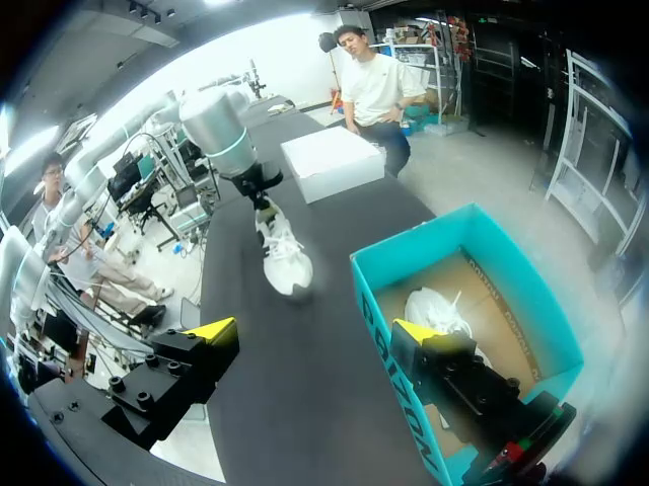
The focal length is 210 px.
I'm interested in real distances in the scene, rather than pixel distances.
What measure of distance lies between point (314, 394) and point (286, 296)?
0.768ft

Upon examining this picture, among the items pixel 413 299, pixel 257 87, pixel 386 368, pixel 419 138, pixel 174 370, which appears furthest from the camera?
pixel 419 138

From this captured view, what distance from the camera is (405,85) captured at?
1.057 m

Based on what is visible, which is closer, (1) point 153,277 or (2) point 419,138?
(1) point 153,277

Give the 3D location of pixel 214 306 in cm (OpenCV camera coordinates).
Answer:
(-27.7, 16.4, 51.3)

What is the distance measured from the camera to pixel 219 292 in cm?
54.0

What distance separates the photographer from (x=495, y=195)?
1503 mm

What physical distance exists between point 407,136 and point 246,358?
3155 mm

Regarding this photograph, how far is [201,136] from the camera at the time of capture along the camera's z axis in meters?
0.300

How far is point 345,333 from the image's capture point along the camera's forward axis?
0.398m

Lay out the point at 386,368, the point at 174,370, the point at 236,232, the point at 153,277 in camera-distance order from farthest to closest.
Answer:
1. the point at 153,277
2. the point at 236,232
3. the point at 386,368
4. the point at 174,370

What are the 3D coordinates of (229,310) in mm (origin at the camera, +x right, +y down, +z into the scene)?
(-223, 164, 494)

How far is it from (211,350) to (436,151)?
2.855 metres

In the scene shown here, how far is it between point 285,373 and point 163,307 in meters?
1.161

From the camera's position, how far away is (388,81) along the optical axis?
1.071 metres

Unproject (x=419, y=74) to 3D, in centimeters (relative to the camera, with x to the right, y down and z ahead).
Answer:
(150.7, -254.0, 213.8)

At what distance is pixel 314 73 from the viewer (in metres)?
3.608

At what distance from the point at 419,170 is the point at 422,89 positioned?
3.311 ft

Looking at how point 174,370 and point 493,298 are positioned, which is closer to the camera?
point 174,370

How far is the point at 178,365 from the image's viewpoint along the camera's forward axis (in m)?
0.055

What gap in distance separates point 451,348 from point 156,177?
2.971 meters

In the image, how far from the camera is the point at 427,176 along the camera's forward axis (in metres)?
1.876

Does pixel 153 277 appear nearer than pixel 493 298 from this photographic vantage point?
No
